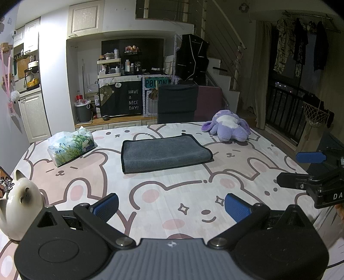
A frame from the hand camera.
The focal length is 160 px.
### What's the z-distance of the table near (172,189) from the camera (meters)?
0.43 m

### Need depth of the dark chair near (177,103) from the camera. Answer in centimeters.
139 cm

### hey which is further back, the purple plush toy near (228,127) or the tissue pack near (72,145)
The purple plush toy

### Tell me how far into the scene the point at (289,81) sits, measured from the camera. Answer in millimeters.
2078 mm

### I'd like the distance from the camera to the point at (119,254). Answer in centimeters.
5 cm

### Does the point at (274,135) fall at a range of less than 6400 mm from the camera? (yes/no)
Yes

